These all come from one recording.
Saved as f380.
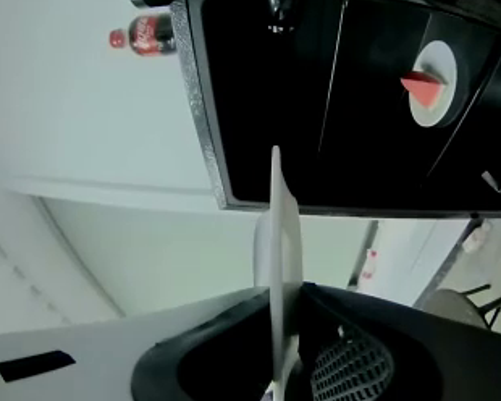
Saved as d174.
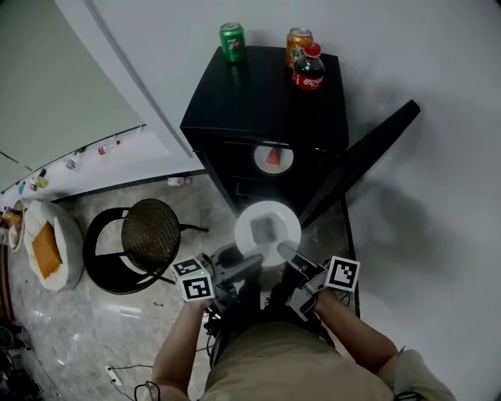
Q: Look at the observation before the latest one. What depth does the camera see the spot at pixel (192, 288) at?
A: Estimated at 1.74 m.
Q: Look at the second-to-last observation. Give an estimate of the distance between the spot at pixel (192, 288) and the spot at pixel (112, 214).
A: roughly 0.77 m
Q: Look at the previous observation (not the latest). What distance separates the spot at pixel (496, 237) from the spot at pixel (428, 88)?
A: About 0.94 m, straight-line.
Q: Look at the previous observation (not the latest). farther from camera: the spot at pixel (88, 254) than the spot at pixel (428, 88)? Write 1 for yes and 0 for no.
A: 1
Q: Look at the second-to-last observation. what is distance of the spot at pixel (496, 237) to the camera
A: Its depth is about 0.73 m.
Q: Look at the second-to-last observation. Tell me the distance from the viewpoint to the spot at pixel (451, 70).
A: Around 0.25 m.
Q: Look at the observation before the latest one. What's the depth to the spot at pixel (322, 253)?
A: 1.27 m from the camera.
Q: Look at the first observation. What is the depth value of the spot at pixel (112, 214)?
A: Roughly 1.34 m.
